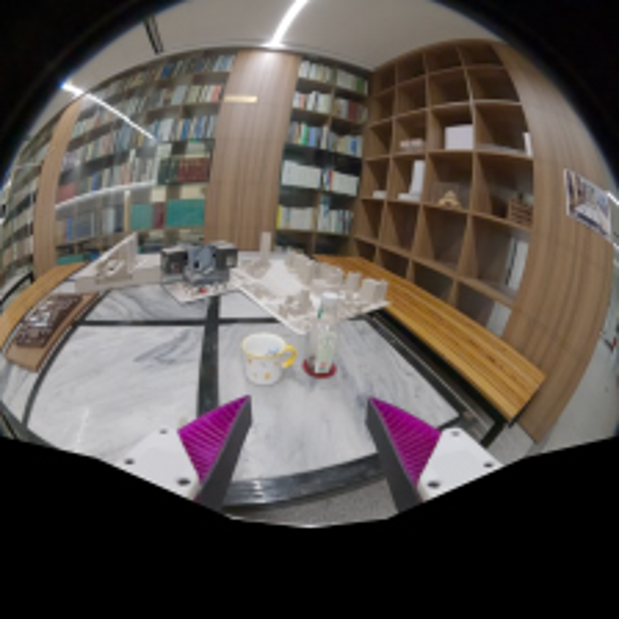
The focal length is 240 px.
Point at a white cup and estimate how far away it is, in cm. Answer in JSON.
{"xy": [263, 357], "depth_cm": 49.6}
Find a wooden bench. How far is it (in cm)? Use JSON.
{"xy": [457, 346], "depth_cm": 97.1}
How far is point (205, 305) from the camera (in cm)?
88.1
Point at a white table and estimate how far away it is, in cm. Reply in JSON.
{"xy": [139, 388], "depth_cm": 43.7}
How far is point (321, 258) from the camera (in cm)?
228.4
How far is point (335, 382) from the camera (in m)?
0.579
